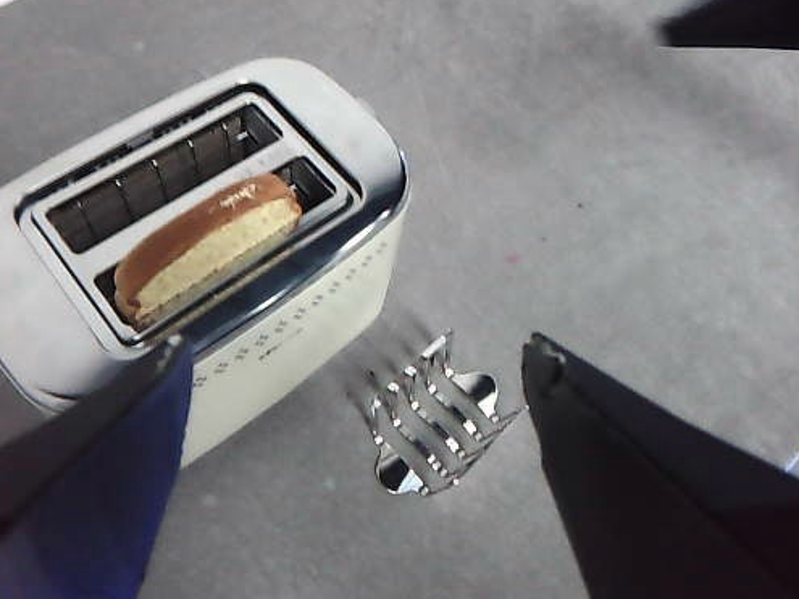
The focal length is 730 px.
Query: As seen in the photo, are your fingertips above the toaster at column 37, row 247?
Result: No.
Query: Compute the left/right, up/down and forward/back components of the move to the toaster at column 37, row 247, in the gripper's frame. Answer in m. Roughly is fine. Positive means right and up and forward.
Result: -0.18, -0.09, 0.25
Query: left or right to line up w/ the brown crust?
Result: left
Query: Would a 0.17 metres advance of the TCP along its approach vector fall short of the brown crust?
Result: Yes.
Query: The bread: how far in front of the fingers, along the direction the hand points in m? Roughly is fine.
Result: 0.21
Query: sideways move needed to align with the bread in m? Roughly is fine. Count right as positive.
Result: -0.09
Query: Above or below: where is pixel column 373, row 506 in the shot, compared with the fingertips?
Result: Below.
